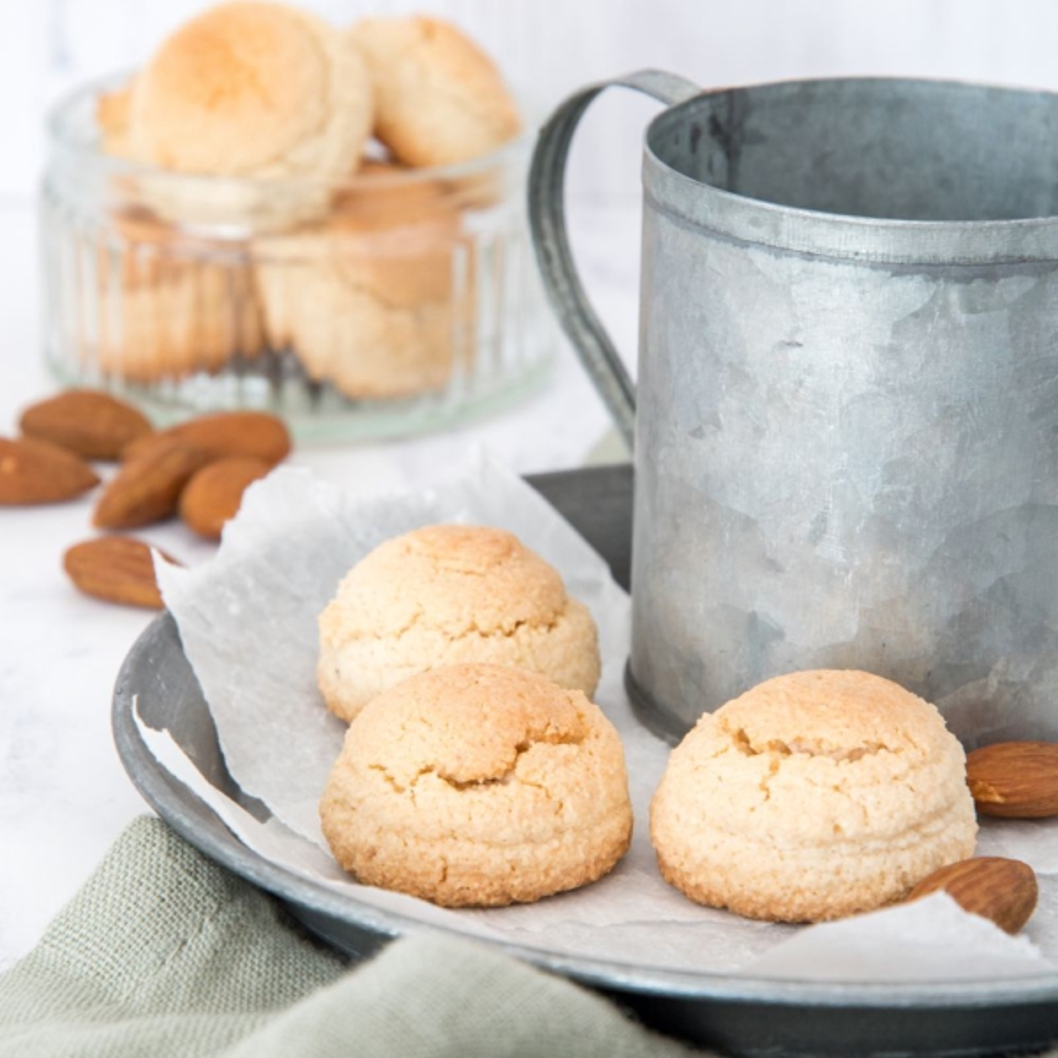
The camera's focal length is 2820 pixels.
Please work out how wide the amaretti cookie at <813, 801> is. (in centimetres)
3.8 centimetres

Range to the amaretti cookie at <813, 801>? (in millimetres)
332 millimetres

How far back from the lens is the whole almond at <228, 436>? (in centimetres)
47.8 centimetres

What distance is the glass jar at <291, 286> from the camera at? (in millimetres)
492 millimetres

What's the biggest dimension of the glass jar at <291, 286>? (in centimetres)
9.0 centimetres

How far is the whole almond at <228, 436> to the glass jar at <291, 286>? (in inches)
1.2 inches

